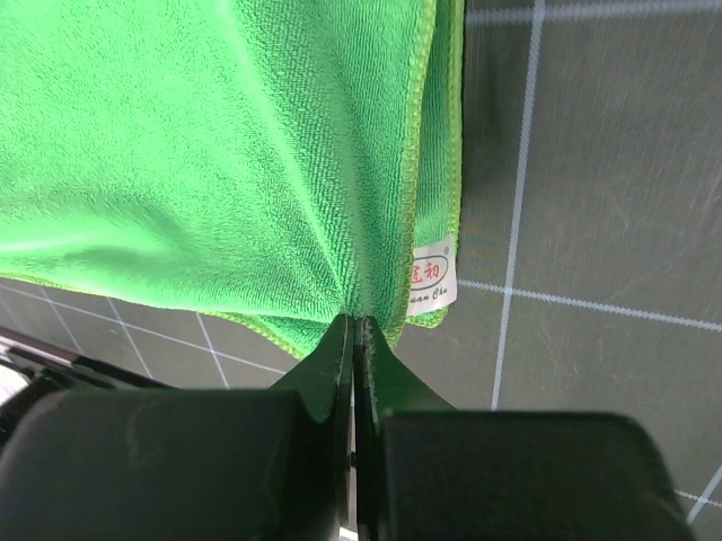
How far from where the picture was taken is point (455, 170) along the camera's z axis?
0.558 feet

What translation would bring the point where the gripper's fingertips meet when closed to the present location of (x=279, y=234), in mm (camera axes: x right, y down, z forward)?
(-33, -33, 39)

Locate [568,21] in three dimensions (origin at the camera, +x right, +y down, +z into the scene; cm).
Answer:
(6.3, -7.6, 13.3)

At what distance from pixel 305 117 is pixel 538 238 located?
102mm

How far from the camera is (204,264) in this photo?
213 mm

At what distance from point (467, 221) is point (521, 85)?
0.188ft

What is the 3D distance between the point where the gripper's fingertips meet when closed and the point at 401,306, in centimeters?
1.8

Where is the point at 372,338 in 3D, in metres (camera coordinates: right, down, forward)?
(0.003, 0.018, 0.116)

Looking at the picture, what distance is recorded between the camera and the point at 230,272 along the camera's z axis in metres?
0.203

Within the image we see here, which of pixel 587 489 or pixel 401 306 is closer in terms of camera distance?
pixel 587 489

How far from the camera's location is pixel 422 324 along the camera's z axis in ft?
0.688

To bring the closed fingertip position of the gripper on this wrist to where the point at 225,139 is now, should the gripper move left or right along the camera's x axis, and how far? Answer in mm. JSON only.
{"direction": "left", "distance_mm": 57}

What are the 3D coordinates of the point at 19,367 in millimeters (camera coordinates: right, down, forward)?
(-429, 123, 546)

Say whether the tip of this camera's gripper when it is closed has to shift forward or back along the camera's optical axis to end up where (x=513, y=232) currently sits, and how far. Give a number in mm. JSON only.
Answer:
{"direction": "forward", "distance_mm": 31}

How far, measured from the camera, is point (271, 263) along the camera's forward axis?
0.628ft

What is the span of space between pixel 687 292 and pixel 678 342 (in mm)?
25

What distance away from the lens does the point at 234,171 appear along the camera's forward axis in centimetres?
19.5

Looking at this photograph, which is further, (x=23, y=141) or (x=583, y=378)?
(x=23, y=141)

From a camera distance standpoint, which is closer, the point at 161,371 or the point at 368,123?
the point at 368,123

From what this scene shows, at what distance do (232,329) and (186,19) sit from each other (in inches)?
7.92

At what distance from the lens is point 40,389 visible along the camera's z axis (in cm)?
49.8

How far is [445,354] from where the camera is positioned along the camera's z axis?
23.8 centimetres

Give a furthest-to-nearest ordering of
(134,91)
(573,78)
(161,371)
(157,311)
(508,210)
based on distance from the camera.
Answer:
(161,371) → (157,311) → (134,91) → (508,210) → (573,78)

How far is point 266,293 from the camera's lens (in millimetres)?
189

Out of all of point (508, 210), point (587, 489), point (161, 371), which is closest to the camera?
point (587, 489)

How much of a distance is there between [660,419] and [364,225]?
6.67 inches

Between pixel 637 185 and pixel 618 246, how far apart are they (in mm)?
25
